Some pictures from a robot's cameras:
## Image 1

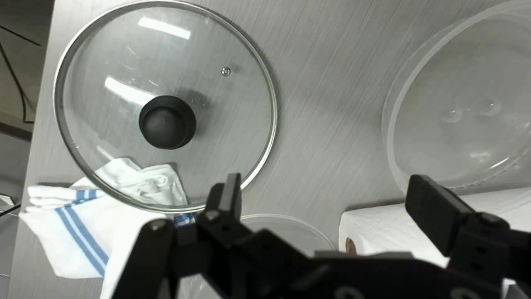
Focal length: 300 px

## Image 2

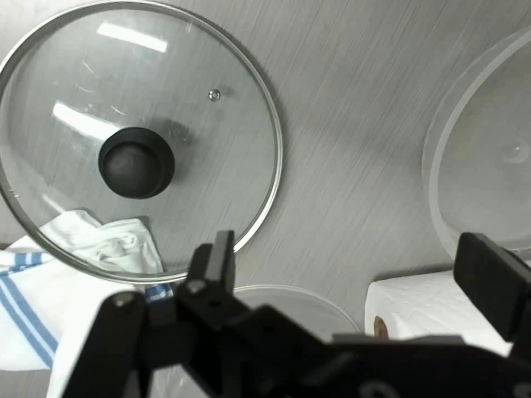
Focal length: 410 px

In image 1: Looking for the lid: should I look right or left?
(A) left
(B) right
A

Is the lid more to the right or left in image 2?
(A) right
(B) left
B

